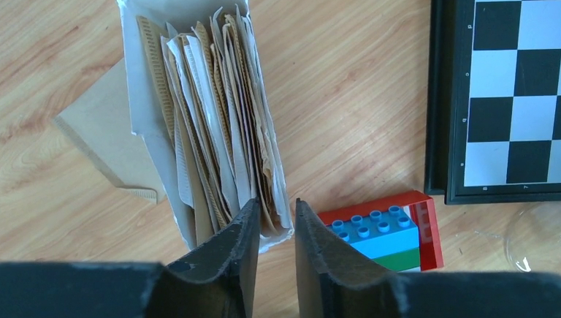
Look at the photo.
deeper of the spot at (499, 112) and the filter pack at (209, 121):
spot at (499, 112)
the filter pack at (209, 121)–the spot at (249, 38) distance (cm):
4.6
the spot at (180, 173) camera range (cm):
15.9
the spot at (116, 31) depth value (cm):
26.9
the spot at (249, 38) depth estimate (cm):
15.3
